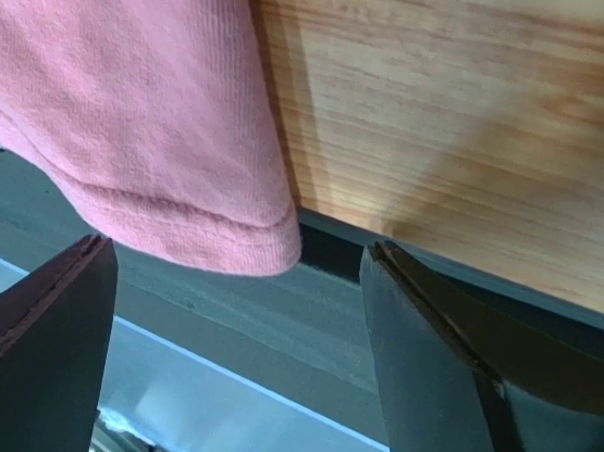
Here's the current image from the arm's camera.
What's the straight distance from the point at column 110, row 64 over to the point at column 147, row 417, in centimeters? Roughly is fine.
48 cm
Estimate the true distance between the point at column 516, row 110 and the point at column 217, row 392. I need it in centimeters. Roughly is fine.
28 cm
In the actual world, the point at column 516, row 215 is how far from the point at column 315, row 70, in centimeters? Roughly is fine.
4 cm
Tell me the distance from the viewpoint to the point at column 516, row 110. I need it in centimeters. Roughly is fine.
10 cm
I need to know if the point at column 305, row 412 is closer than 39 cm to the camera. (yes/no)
yes
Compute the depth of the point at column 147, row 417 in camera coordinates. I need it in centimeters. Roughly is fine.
56 cm
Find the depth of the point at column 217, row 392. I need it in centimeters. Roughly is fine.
35 cm
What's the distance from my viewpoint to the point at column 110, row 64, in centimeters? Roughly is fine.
13 cm
